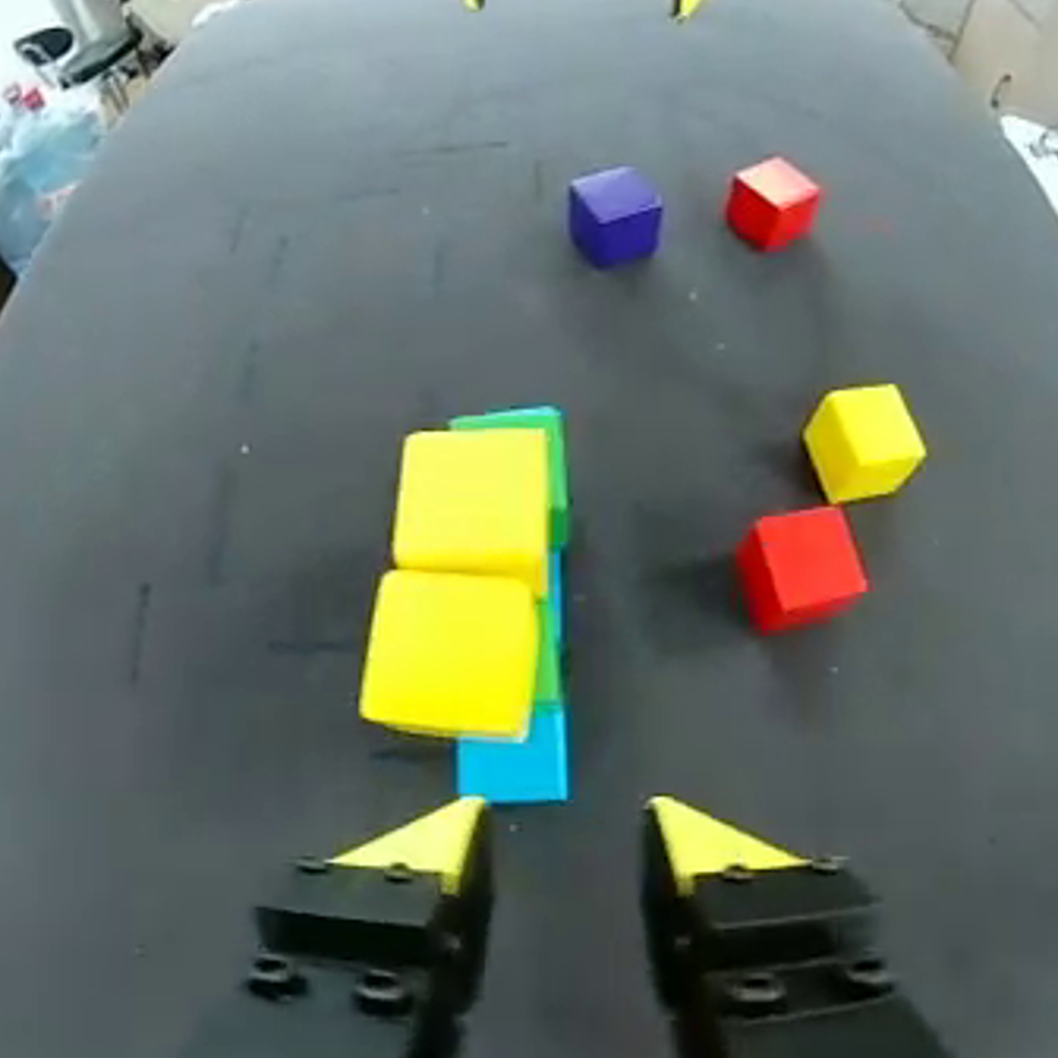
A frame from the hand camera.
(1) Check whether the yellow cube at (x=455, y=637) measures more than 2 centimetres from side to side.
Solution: Yes.
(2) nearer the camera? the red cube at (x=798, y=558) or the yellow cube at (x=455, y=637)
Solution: The yellow cube.
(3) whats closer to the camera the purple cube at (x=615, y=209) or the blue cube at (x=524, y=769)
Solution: The blue cube.
